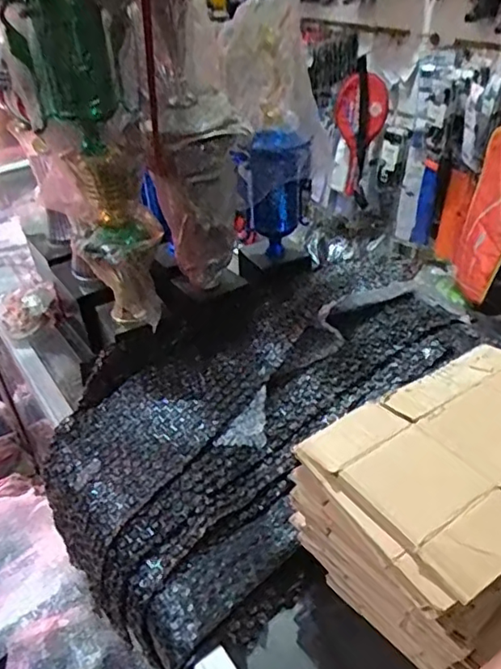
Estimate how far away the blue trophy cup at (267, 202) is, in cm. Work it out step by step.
Opposite edges: (268, 129), (281, 258)
True size: about 16.7 cm
Size in pixels = sqrt((281 - 268)^2 + (258 - 129)^2) = 130 px
Focal length: about 580 px
Depth = focal length * true size / size in pixels = 580 * 16.7 / 130 = 74.5 cm
